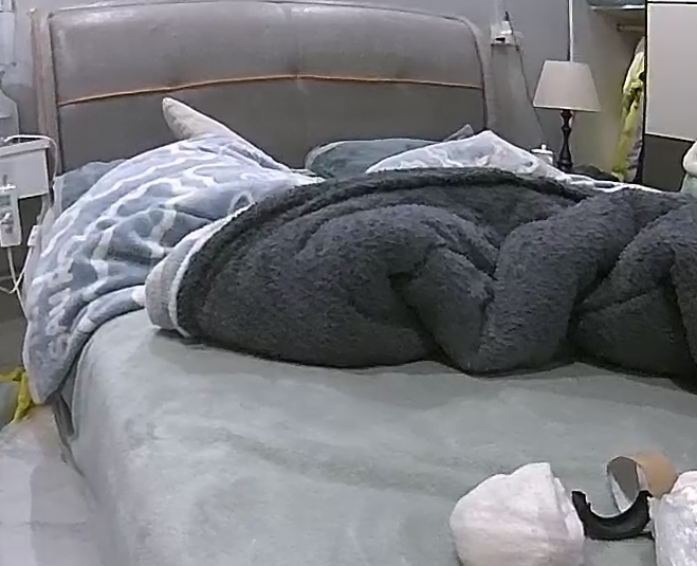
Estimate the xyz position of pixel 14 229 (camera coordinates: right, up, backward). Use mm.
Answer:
(-821, 170, -1473)

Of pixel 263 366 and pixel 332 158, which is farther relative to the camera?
pixel 332 158

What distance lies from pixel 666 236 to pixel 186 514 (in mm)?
436

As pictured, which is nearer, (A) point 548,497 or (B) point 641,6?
(A) point 548,497

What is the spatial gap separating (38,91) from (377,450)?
1.602 meters

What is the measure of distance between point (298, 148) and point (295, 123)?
8.1cm

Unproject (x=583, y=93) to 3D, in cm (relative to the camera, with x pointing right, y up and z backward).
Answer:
(94.3, 81.2, -247.4)

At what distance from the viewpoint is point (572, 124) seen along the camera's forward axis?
2.667m

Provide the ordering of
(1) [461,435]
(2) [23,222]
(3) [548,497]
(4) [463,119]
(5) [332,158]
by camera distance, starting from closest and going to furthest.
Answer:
(3) [548,497] < (1) [461,435] < (2) [23,222] < (5) [332,158] < (4) [463,119]

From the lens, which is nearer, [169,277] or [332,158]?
[169,277]

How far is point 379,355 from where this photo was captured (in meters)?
0.578

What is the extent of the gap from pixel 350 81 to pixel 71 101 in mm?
864

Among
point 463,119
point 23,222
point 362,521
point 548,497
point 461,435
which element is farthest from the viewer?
point 463,119

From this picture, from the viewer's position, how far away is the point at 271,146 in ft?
6.273

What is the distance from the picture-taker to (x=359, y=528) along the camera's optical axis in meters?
0.344

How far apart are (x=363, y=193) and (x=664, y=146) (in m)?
2.210

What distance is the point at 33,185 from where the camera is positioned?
150.0cm

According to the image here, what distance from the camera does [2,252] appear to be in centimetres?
154.6

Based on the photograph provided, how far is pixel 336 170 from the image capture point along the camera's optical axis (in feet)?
6.242

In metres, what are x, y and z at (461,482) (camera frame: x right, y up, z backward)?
(0.072, -0.123, -0.388)

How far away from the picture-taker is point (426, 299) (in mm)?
568

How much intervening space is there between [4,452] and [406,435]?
1210 mm

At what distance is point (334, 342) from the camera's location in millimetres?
566
